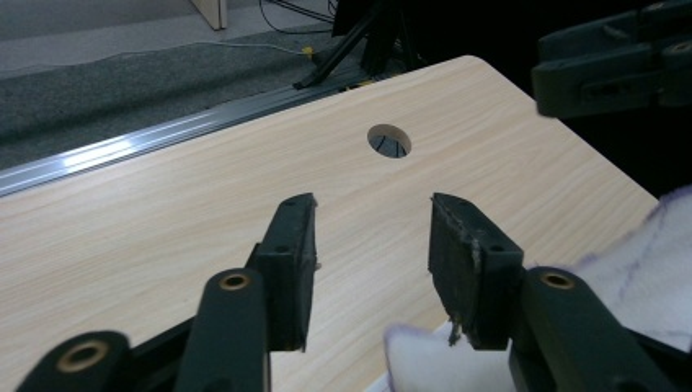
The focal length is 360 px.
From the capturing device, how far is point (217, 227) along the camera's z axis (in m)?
0.282

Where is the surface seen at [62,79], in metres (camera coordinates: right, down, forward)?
(-0.911, -0.376, 1.129)

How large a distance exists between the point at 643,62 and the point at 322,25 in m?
1.683

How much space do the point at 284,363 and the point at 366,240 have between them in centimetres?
11.6

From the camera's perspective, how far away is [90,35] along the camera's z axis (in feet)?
4.187

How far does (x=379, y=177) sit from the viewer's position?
13.72 inches

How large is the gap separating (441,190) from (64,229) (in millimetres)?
318

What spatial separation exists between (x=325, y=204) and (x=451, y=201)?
8.81 inches

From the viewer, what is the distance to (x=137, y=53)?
4.186 feet

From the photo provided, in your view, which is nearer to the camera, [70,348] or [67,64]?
[70,348]

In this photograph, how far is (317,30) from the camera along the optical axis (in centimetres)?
160.4

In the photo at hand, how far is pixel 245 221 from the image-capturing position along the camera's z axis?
29.0cm

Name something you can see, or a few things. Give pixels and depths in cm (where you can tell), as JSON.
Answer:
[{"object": "wooden table", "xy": [164, 237], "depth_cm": 26.8}, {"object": "white cloth", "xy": [645, 276]}]

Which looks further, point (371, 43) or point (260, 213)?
point (371, 43)

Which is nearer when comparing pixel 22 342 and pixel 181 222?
pixel 22 342

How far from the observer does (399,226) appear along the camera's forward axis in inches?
12.57

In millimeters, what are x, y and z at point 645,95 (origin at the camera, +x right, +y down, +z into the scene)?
(120, -40, 141)

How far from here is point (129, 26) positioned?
4.434ft
